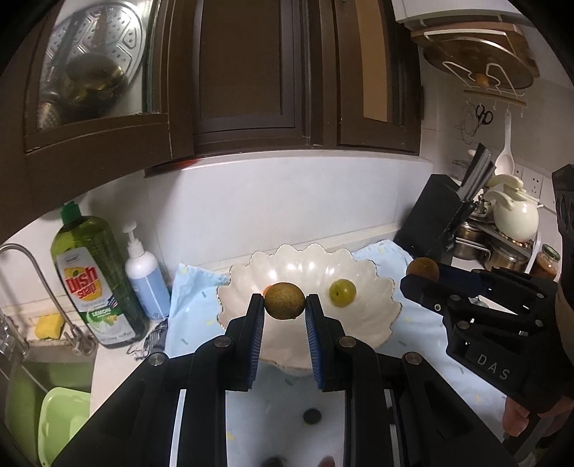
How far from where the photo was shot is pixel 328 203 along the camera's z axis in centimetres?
46.4

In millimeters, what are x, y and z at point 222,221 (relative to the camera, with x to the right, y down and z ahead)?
(-112, -40, 387)

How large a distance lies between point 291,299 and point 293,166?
0.331 m

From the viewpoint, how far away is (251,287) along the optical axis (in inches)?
15.57

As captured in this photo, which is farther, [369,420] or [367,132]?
[367,132]

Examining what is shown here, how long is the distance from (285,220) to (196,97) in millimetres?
345

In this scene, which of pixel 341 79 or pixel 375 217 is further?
pixel 375 217

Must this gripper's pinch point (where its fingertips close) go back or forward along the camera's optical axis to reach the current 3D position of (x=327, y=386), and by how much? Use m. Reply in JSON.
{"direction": "back", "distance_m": 0.068}

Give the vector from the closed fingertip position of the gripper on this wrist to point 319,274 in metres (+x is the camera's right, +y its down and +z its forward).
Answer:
(0.071, 0.027, 0.302)

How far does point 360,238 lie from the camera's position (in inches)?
21.05

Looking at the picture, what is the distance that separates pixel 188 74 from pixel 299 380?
0.491m

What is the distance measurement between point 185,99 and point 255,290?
0.356 metres

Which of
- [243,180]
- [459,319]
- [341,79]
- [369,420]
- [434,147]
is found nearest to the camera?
[369,420]

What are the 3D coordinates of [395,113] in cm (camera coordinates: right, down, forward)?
(33.6, -39.2, 51.7)

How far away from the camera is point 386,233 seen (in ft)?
1.853

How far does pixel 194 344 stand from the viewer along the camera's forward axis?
0.306 meters

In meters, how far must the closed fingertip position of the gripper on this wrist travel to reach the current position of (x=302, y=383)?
0.196

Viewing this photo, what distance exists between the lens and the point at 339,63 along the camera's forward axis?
1.255ft

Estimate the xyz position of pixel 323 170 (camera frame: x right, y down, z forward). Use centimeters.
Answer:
(7.8, -14.8, 42.2)

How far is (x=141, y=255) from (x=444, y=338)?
52.5cm

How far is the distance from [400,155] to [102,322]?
797 millimetres

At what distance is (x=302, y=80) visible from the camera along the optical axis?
0.440 metres

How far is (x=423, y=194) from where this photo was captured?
444 millimetres

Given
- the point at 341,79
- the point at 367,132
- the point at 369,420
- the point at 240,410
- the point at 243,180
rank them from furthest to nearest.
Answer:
the point at 367,132 > the point at 341,79 > the point at 243,180 > the point at 240,410 > the point at 369,420

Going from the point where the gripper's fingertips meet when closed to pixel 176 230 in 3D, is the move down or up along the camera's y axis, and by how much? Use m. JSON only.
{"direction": "up", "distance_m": 0.060}

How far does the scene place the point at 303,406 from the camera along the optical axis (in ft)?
0.725

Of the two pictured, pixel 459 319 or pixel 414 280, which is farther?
pixel 414 280
